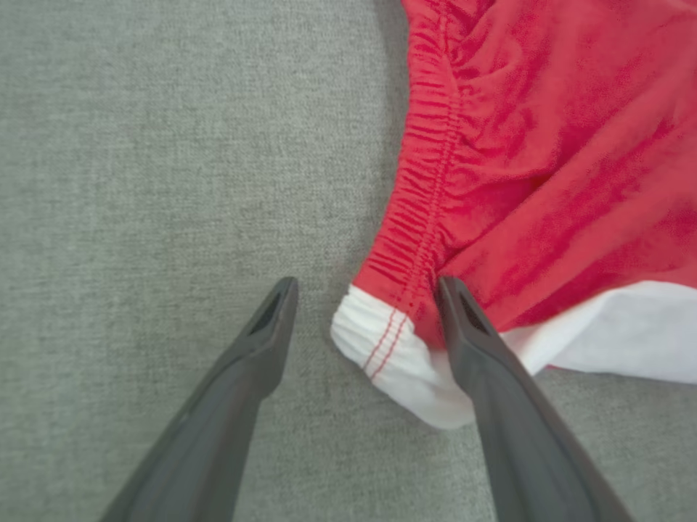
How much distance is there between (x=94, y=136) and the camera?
10.5cm

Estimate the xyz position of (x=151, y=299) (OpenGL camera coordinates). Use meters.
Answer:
(-0.053, -0.010, -0.097)

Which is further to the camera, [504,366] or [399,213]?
[399,213]

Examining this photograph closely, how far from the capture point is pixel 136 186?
0.338 feet

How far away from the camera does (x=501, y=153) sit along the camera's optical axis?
0.350 ft

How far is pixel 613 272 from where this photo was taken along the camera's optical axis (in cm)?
10.5

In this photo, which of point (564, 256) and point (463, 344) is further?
point (564, 256)

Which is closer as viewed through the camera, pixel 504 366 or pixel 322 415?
pixel 504 366

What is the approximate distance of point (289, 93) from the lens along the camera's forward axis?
116mm

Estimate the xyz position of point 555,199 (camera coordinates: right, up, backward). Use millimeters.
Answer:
(62, 18, -103)

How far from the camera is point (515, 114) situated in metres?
0.109

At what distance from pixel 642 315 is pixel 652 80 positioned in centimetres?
8.4

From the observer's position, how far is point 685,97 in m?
0.120

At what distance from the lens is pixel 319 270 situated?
0.104 m

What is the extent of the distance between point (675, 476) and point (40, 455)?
0.187 m

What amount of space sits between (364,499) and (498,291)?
0.221ft

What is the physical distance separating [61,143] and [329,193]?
3.17 inches

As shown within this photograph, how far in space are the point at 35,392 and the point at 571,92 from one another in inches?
7.02

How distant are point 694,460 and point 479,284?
10.2 cm

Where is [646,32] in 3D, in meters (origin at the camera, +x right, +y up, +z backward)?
(0.111, 0.086, -0.120)

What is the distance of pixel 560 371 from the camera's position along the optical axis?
108 mm
